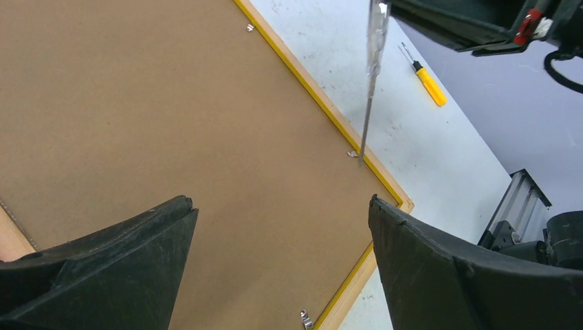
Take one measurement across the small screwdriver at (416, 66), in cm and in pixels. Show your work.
Real size ≈ 15.5 cm
Edge pixels: (400, 42), (443, 104)
Apparent size = sqrt((443 - 400)^2 + (104 - 42)^2) = 75 px
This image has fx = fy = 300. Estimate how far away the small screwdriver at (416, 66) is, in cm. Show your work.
Depth = focal length * real size / apparent size = 300 * 15.5 / 75 = 62.0 cm
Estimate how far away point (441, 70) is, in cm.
66.7
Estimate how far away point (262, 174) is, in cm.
29.7
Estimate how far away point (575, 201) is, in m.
0.595
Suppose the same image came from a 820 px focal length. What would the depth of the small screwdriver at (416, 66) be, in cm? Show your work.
Depth = focal length * real size / apparent size = 820 * 15.5 / 75 = 169.5 cm
